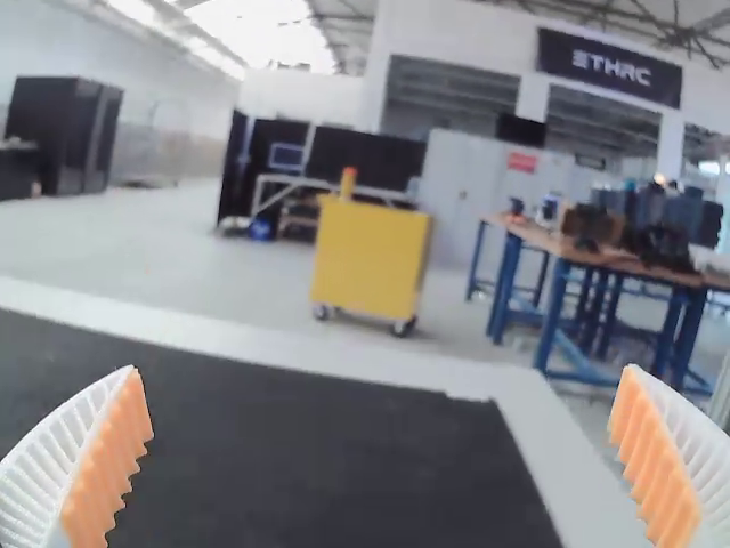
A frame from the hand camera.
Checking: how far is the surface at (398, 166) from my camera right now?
Its depth is about 4675mm.
